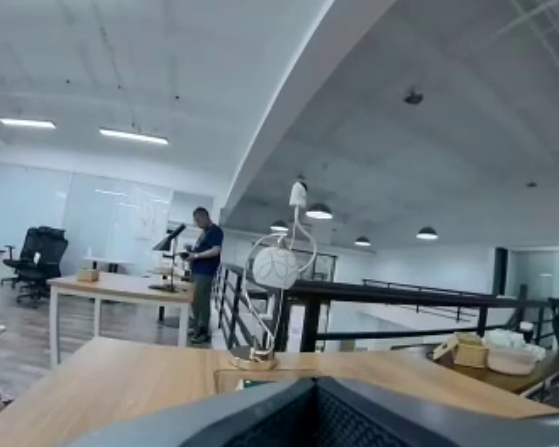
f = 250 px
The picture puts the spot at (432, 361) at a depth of 0.9m.
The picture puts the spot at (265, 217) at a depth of 7.3m.
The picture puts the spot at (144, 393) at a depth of 0.5m.
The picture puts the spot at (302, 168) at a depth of 6.0m.
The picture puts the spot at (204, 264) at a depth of 3.2m.
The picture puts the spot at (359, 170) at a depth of 5.7m.
